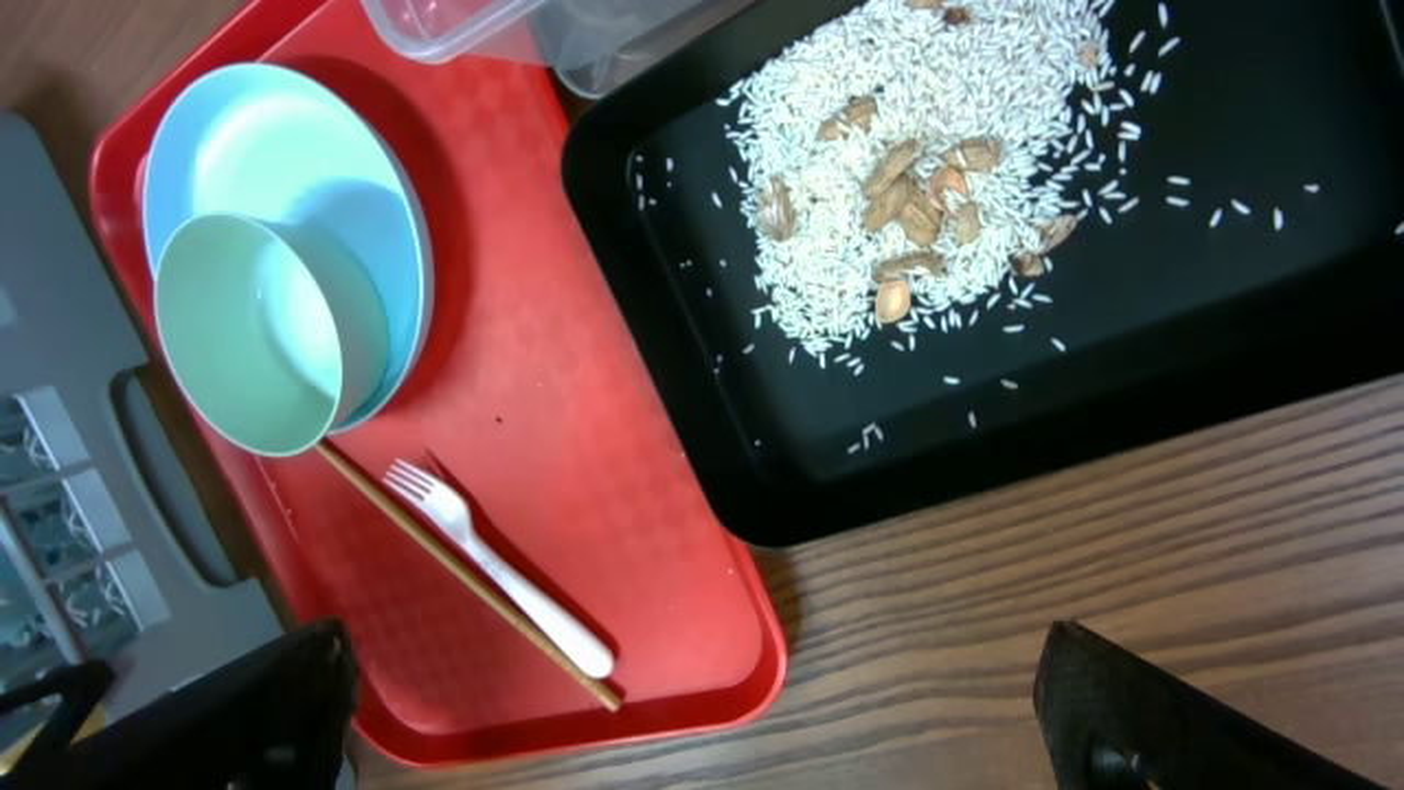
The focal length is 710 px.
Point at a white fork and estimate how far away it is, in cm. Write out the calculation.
Pixel: (426, 492)
Edge pixels: (394, 463), (610, 668)
Size in the image = √((610 − 394)² + (668 − 463)²) = 298 px
Actual size ≈ 16.1 cm
Distance from the camera = focal length × actual size ÷ size in the image = 710 × 16.1 ÷ 298 = 38.4 cm
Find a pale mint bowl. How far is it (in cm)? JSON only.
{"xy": [270, 314], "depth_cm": 38.5}
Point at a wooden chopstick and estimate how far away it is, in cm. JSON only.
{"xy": [518, 624], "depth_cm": 38.2}
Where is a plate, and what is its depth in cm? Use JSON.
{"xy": [270, 154], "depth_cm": 35.9}
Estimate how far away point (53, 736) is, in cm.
33.9
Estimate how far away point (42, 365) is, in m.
0.396
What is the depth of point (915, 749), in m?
0.331
